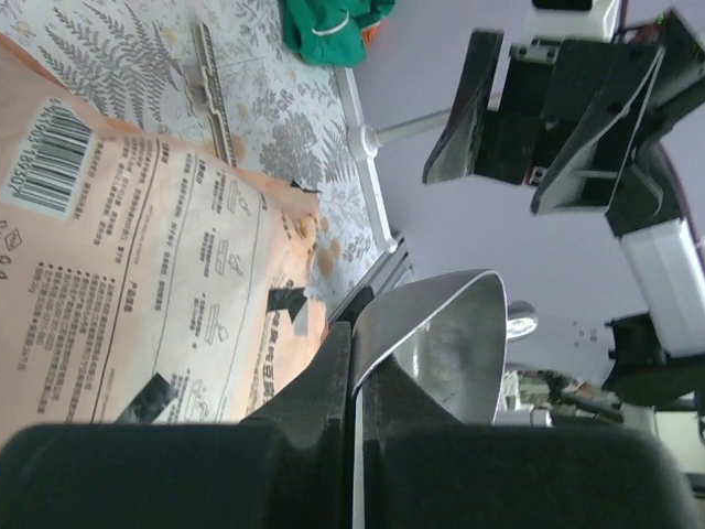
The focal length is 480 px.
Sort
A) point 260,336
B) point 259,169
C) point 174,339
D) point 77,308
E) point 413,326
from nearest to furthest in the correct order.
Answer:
point 413,326 → point 77,308 → point 174,339 → point 260,336 → point 259,169

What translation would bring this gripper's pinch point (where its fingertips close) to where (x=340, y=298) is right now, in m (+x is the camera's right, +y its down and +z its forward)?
(-0.018, 0.027, 0.521)

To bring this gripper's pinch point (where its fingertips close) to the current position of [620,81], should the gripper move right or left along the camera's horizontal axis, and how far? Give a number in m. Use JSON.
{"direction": "right", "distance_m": 0.158}

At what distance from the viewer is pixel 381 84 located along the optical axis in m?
0.83

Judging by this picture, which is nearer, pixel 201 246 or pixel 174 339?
pixel 174 339

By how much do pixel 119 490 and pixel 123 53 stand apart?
0.45 metres

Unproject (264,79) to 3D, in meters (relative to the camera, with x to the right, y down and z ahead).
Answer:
(-0.106, -0.224, 0.578)

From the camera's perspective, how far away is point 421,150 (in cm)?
84.7

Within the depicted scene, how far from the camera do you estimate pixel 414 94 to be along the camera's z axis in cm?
81.5

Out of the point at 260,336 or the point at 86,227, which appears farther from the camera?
the point at 260,336

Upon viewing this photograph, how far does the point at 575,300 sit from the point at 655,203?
49.9 cm

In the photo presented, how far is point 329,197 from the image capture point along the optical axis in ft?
2.25

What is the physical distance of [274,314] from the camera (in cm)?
35.6

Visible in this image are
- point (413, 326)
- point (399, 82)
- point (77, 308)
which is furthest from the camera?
point (399, 82)

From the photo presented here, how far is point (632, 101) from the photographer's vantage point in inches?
11.26

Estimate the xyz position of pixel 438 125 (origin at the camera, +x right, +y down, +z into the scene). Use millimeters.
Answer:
(132, -211, 716)

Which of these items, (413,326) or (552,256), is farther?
(552,256)

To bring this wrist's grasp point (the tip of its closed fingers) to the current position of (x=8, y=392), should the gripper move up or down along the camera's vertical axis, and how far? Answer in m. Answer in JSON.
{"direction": "down", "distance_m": 0.040}

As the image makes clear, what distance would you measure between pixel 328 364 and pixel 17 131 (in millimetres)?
244

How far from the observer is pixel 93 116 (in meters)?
0.28

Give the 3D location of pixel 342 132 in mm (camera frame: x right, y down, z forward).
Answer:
(-16, -208, 751)

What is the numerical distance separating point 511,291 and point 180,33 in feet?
2.25

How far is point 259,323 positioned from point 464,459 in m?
0.30

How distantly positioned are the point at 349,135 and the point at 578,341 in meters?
0.46

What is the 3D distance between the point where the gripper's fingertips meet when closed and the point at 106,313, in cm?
17.1

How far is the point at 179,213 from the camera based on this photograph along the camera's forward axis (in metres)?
0.29

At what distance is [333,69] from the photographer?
2.485 feet
